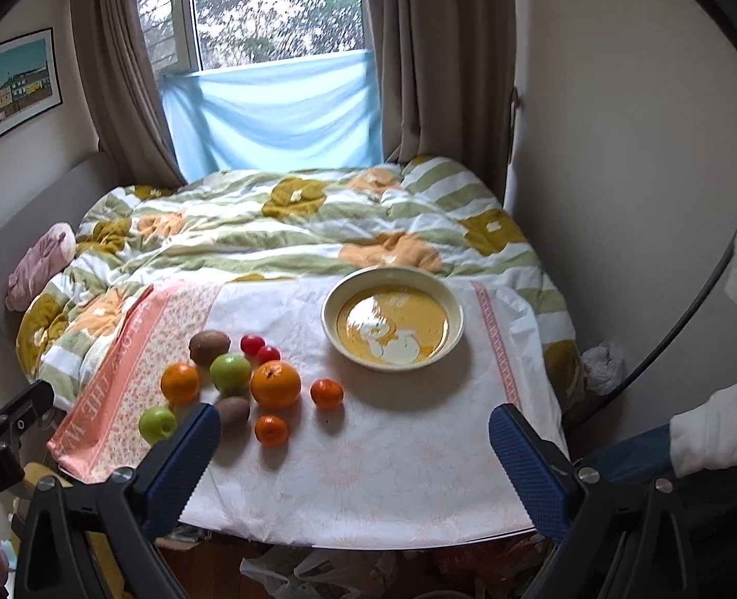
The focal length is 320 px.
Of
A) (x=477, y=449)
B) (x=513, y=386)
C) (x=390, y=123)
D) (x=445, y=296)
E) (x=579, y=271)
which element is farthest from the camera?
(x=390, y=123)

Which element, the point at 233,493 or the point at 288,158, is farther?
the point at 288,158

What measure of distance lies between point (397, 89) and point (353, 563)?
163.0 cm

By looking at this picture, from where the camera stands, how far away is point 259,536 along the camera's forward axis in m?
0.243

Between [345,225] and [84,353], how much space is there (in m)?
0.903

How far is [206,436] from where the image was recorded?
90 mm

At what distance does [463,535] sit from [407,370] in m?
0.204

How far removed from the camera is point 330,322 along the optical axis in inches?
17.22

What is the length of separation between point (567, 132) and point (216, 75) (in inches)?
63.08

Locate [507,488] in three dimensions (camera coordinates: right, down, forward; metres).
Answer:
(0.157, 0.205, 0.279)

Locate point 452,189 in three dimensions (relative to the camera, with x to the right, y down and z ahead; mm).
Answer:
(318, -414, 1117)

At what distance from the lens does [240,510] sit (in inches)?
10.40

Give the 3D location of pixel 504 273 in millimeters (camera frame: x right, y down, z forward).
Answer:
(350, -69, 765)

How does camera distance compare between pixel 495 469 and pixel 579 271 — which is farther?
pixel 579 271

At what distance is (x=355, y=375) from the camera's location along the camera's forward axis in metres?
0.401

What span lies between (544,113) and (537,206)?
398mm

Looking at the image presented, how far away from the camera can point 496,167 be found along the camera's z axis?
53.07 inches

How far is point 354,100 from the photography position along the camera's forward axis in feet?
4.427

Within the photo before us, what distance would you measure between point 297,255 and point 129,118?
1.304 meters

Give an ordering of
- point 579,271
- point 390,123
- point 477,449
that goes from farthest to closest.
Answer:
point 390,123 → point 579,271 → point 477,449

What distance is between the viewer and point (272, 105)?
4.416 feet

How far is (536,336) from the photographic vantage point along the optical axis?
39.6cm

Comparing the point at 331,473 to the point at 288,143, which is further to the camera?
the point at 288,143
